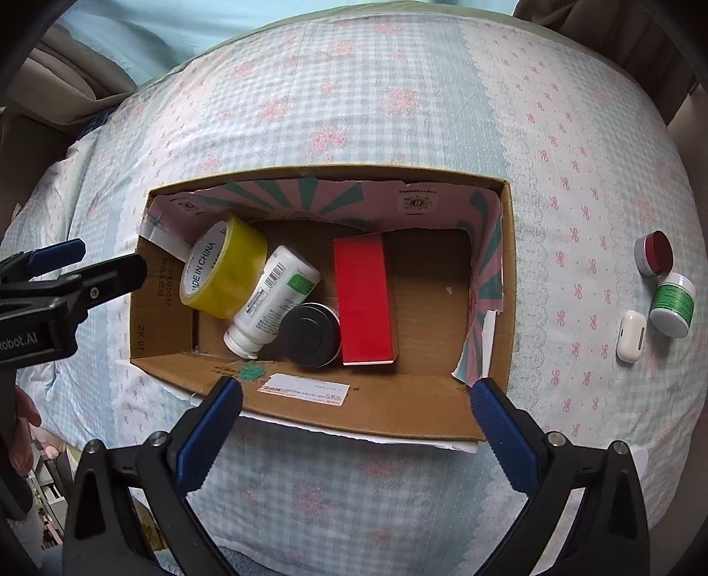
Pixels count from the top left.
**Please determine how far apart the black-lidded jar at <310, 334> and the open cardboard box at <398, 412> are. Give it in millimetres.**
91 mm

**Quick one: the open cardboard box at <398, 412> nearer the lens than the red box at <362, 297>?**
Yep

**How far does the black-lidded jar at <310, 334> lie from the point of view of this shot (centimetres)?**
21.3 cm

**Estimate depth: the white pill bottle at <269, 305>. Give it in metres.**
0.223 m

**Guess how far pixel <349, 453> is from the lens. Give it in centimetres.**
24.8 cm

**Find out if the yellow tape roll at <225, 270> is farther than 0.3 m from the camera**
Nope

